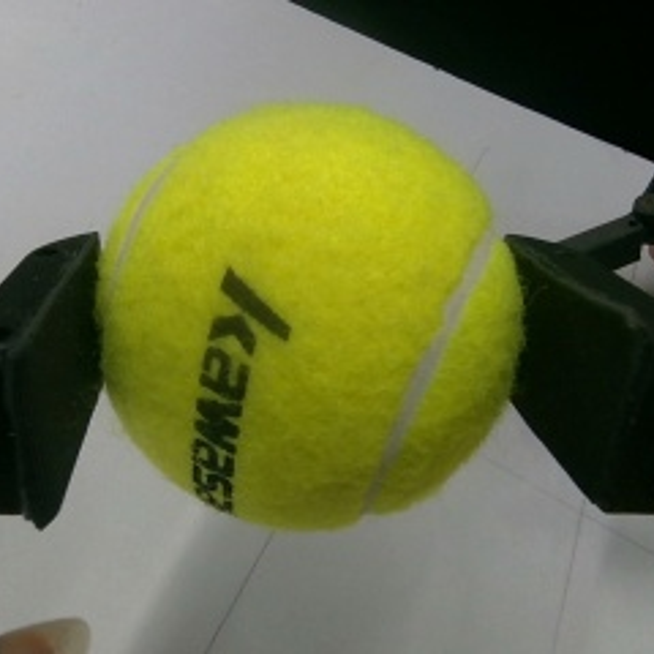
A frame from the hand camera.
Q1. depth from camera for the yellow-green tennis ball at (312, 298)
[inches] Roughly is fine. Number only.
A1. 3

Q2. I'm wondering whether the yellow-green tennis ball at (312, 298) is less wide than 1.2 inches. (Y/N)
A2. N

